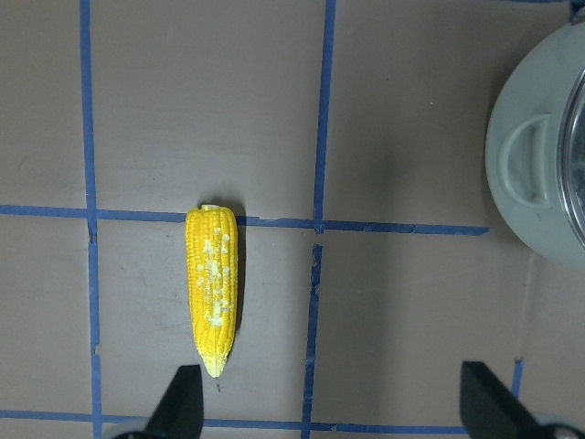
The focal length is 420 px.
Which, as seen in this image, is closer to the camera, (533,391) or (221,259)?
(221,259)

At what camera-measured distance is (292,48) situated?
42.0 centimetres

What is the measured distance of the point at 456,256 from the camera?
1.508ft

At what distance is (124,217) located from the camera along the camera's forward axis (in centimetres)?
44.5

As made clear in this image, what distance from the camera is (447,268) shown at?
18.17 inches

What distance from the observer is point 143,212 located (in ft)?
1.457

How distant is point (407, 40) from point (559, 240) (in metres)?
0.234

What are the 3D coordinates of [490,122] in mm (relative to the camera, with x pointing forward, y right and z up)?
(408, 188, 95)

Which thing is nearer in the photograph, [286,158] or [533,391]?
[286,158]

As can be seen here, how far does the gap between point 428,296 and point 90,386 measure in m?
0.391

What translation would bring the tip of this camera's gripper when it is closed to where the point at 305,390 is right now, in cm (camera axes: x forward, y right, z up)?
(32.3, 0.0, -13.5)

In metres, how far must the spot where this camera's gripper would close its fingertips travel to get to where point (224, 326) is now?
0.282

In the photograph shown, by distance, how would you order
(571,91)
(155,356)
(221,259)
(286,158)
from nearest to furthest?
(571,91), (221,259), (286,158), (155,356)

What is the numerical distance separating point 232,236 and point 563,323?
382mm

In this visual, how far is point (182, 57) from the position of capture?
1.374ft

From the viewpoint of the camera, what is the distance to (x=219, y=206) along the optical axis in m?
0.445

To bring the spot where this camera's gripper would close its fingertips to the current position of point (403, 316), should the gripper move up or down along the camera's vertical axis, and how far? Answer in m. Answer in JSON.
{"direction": "down", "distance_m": 0.049}

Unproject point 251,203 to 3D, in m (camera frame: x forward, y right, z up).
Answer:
(0.446, -0.045, 0.019)

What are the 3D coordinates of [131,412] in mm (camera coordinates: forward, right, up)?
(484, -187, -219)

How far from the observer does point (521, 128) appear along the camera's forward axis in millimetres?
318

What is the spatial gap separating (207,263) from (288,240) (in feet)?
0.301

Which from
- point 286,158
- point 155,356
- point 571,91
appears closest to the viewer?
point 571,91

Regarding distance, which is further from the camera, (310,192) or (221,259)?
(310,192)

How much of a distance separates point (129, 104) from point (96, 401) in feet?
1.090

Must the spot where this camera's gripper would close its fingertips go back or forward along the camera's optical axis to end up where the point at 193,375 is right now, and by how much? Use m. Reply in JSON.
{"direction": "back", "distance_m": 0.024}

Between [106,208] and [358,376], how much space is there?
1.088ft

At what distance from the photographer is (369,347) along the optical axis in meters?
0.475
